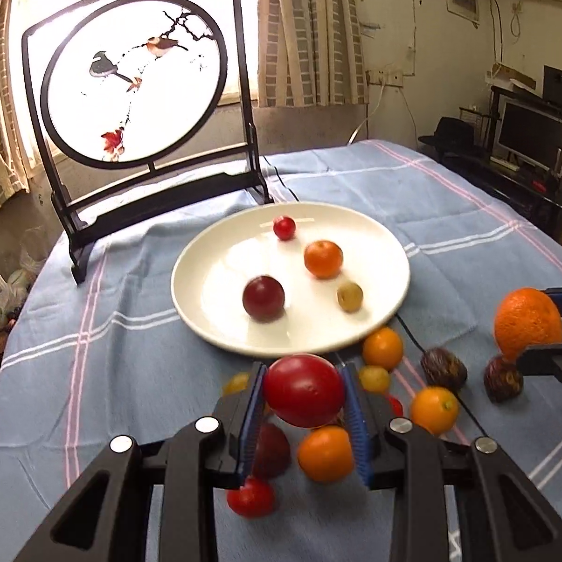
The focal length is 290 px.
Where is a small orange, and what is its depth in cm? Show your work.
Location: (383, 346)
Endpoints: (378, 366), (389, 327)
Span in pixels = √((389 − 378)² + (366 − 327)²) = 41 px
Physical span ≈ 3.3 cm
Depth = focal length × physical span ÷ span in pixels = 290 × 3.3 ÷ 41 = 23.3 cm
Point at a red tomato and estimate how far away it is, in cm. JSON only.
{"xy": [302, 388], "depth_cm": 9.9}
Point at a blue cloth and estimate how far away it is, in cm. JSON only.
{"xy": [100, 359], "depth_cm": 24.6}
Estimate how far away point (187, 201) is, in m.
0.433
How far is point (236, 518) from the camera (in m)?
0.150
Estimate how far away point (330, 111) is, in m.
1.018
